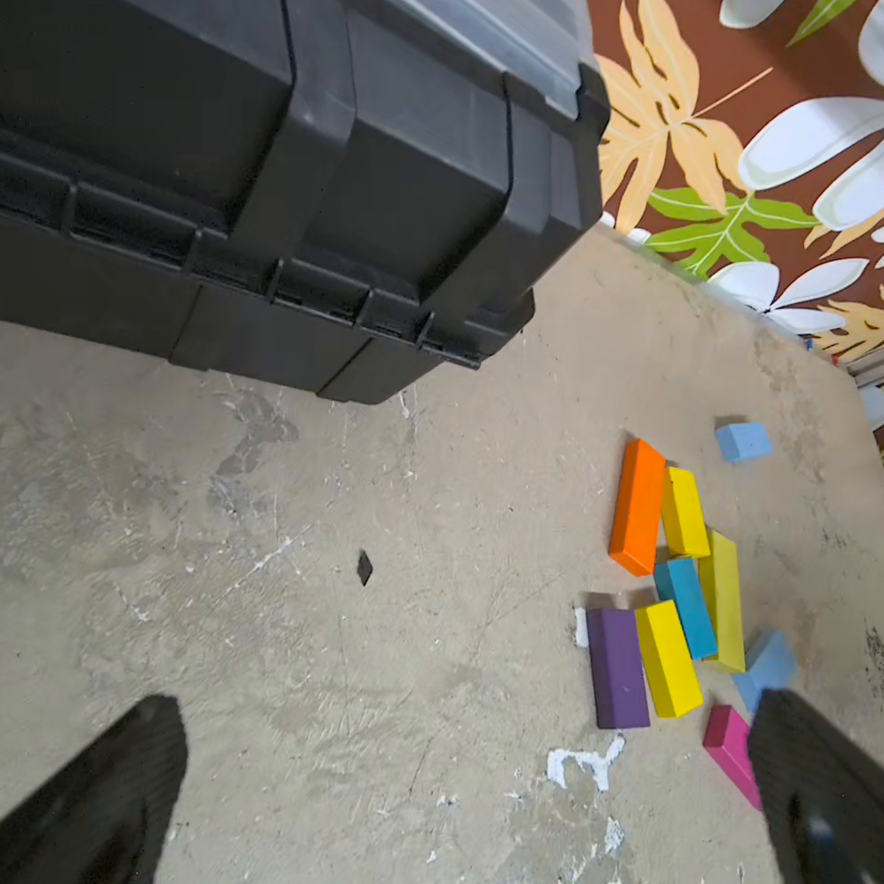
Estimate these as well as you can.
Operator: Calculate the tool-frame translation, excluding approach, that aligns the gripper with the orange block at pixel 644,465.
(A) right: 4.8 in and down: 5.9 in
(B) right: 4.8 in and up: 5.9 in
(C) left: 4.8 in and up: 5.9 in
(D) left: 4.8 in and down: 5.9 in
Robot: (A)
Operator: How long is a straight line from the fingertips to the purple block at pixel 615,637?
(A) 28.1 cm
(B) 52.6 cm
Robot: (A)
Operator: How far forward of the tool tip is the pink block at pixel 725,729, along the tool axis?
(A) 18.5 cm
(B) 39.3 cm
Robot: (A)
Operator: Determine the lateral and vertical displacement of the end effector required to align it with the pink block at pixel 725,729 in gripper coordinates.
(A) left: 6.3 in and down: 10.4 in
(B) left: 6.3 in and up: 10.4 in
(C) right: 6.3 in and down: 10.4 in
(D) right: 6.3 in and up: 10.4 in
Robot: (C)
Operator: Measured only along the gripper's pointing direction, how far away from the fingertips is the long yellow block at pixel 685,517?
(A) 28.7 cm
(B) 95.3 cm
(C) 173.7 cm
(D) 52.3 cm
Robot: (A)
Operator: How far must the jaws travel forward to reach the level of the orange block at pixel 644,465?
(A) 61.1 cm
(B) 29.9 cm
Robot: (B)
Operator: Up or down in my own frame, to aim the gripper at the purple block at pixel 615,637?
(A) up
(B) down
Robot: (B)
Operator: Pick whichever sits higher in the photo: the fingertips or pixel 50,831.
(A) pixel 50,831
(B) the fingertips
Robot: (B)
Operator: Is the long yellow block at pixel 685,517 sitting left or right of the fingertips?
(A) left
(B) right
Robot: (B)
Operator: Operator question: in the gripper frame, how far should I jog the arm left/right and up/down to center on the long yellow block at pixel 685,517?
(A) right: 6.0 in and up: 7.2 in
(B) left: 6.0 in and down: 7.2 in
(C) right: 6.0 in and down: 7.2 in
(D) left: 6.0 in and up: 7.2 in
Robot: (C)
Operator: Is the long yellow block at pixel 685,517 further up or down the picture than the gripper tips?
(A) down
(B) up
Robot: (B)
